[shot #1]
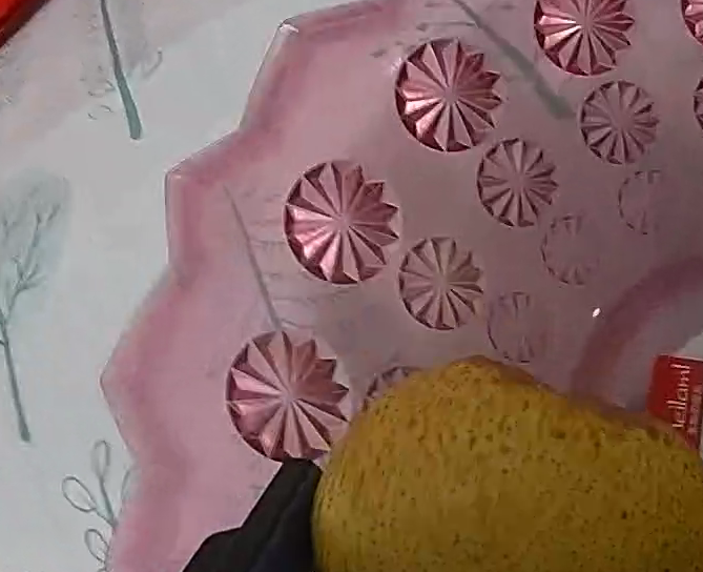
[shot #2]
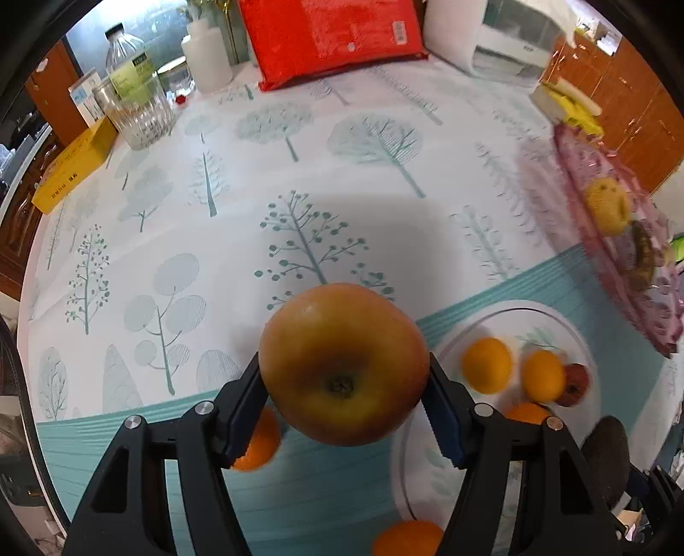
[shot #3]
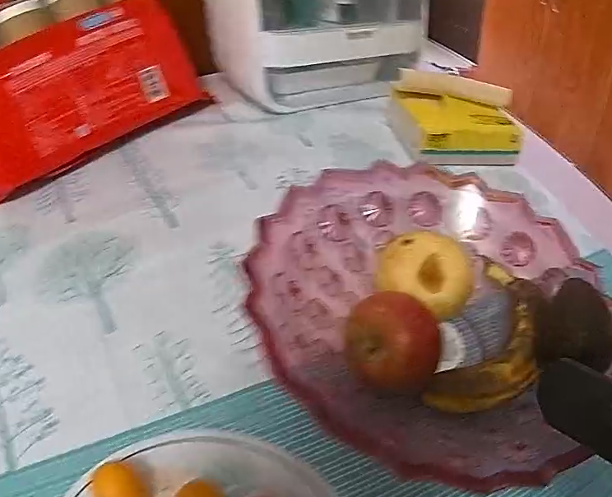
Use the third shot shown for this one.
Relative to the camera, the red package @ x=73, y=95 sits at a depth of 485 millimeters.
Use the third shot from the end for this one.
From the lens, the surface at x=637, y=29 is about 154 millimeters away.
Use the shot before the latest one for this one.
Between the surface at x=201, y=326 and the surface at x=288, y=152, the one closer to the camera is the surface at x=201, y=326.
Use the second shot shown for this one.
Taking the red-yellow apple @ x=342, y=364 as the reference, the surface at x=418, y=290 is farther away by 90 millimeters.
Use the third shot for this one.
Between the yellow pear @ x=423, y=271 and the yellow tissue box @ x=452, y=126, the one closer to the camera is the yellow pear.
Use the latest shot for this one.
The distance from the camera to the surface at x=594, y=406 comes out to 113 millimeters.
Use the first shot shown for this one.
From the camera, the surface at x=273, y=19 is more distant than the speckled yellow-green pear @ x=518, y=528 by 173 millimeters.
